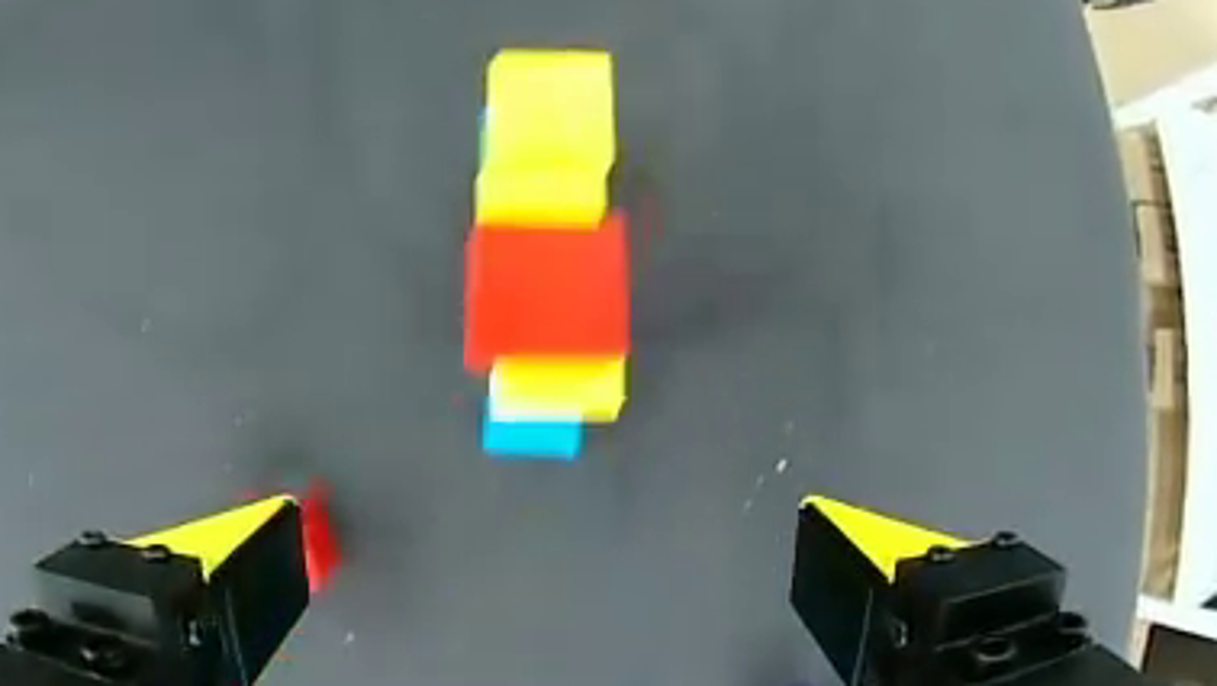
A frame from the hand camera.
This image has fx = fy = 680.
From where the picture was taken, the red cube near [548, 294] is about 15 centimetres away.
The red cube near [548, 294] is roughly 3 centimetres across.
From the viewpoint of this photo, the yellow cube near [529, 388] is 16 centimetres away.
